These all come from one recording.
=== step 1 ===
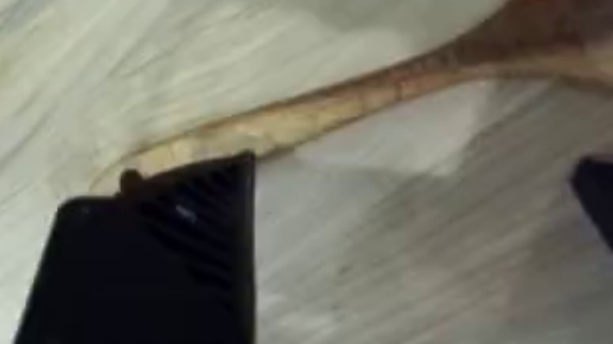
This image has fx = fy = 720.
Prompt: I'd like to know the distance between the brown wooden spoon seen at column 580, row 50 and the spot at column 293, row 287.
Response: approx 11.9 centimeters

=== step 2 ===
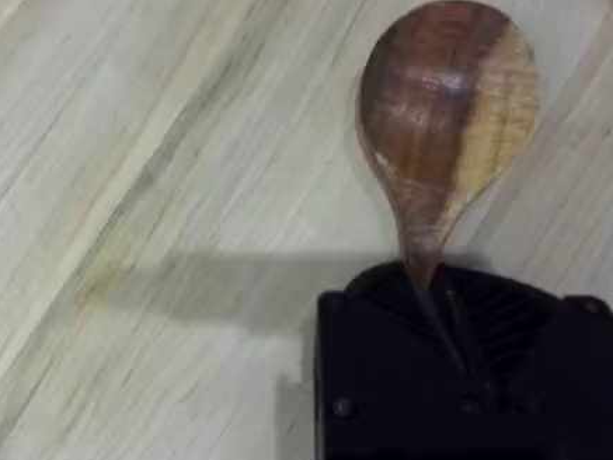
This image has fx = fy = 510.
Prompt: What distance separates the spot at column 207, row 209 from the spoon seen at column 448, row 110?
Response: ~10.7 centimeters

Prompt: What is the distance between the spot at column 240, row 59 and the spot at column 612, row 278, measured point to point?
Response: roughly 18.7 centimeters

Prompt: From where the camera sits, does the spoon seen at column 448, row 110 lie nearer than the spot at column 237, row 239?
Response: Yes

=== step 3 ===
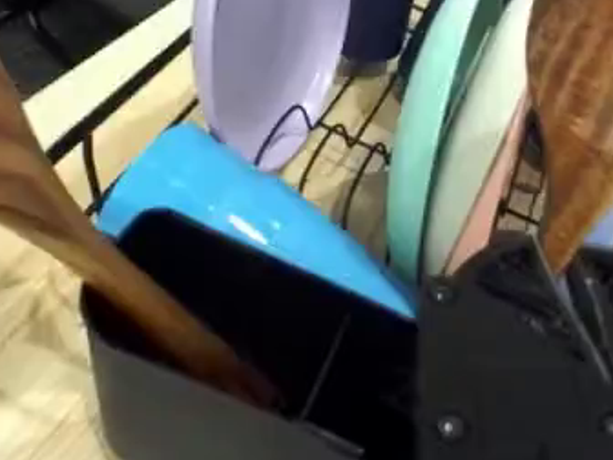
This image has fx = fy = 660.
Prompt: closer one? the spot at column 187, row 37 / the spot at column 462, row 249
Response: The spot at column 462, row 249 is closest.

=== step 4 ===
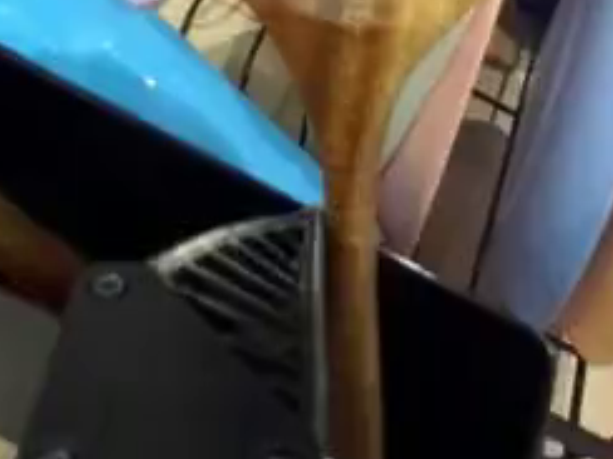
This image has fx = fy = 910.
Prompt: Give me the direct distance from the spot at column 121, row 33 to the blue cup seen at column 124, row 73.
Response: Approximately 1.4 centimeters.

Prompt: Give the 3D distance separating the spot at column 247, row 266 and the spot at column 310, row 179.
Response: 12.1 centimeters

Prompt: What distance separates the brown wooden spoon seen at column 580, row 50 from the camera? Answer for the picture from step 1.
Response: Roughly 20.1 centimeters from the viewpoint.

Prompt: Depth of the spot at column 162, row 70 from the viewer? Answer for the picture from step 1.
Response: 24.8 centimeters from the camera.

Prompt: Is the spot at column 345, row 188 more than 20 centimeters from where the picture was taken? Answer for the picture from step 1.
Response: Yes

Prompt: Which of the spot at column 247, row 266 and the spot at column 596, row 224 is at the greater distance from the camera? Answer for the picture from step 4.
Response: My answer is the spot at column 596, row 224.

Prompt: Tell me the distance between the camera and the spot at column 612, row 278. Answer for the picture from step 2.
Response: 21.5 centimeters.

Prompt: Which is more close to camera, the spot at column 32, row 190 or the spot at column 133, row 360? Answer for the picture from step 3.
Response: The spot at column 32, row 190 is closer.

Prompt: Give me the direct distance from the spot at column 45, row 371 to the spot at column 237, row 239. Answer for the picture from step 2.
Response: It's about 9.9 centimeters.

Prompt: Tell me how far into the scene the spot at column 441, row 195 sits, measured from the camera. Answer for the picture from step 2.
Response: 18.7 centimeters.

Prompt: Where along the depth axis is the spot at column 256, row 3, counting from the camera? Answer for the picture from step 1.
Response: I'd estimate 23.2 centimeters.

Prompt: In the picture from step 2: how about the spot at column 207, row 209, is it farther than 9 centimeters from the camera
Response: Yes

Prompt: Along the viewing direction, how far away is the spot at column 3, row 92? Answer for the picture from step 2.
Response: Looks like 23.2 centimeters.

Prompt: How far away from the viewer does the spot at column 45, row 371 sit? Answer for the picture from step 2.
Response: The camera is 21.7 centimeters from the spot at column 45, row 371.

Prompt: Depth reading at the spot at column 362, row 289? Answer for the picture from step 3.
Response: 28.7 centimeters from the camera.

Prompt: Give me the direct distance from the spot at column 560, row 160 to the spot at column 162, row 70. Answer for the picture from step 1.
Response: Looks like 13.2 centimeters.

